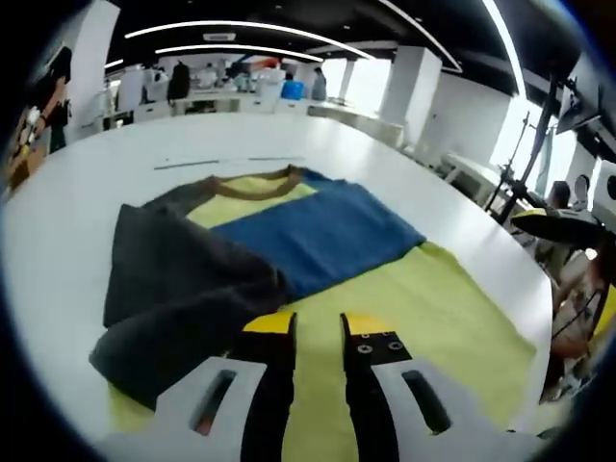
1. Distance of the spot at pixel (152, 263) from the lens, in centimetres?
Looks like 12.5 cm.
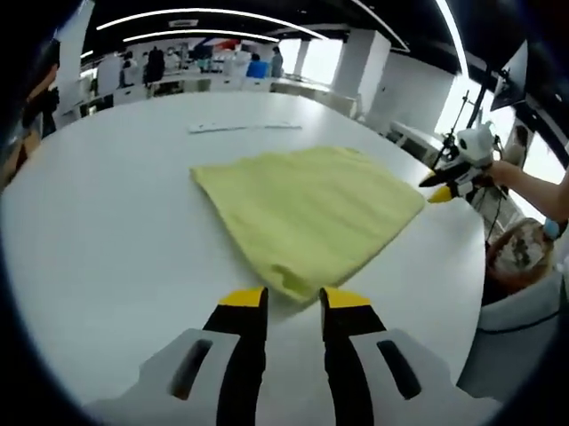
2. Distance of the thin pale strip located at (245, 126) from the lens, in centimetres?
Looks like 39.8 cm.
